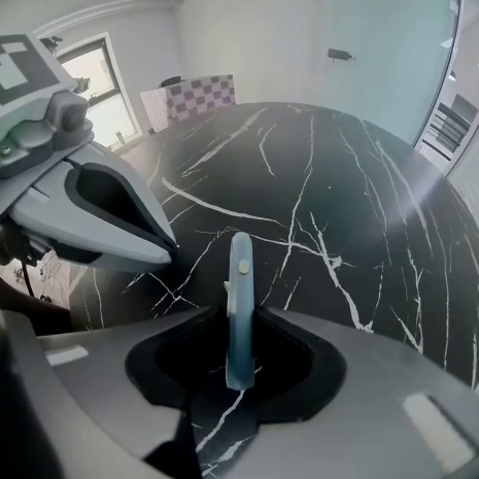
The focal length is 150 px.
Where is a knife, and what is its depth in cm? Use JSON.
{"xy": [239, 302], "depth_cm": 10.2}
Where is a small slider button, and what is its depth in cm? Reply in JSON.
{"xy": [244, 266], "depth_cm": 11.1}
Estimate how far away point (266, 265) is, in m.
0.134
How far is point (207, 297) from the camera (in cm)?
12.1
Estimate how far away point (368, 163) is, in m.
0.216
